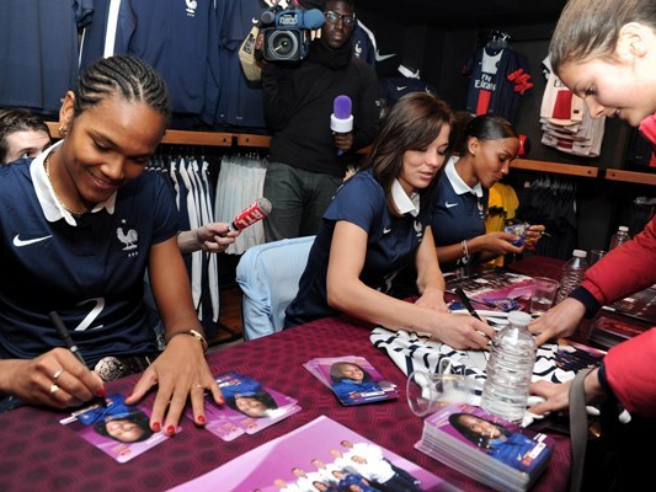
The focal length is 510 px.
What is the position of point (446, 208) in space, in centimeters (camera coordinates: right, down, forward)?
(56, -18, 243)

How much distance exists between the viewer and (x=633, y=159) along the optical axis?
4.36m

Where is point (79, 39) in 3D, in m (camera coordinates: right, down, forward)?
(-1.36, -1.13, 2.82)

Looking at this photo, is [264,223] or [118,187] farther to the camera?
[264,223]

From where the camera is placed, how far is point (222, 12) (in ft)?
10.8

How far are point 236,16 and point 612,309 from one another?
109 inches

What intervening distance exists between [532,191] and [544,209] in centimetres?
22

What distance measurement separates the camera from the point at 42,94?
257cm

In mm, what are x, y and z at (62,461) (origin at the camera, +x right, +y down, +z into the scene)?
(-386, 314, 749)

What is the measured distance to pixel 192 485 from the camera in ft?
2.37

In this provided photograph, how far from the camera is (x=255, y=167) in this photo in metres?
3.62

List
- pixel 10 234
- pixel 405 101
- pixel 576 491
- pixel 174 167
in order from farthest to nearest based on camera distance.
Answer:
pixel 174 167 > pixel 405 101 > pixel 10 234 > pixel 576 491

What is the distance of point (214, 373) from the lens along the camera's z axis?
107 centimetres

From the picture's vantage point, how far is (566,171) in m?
4.49

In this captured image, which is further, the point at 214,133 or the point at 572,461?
the point at 214,133

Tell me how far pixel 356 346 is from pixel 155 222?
0.65m

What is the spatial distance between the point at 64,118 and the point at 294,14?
2132 mm

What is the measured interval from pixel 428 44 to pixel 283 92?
2624 millimetres

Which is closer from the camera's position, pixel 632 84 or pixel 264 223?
pixel 632 84

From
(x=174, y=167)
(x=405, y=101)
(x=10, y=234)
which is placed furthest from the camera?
(x=174, y=167)

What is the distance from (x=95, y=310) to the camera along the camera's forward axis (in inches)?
52.7

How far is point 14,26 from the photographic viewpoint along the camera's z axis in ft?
8.01

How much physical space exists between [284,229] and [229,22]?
1.39m
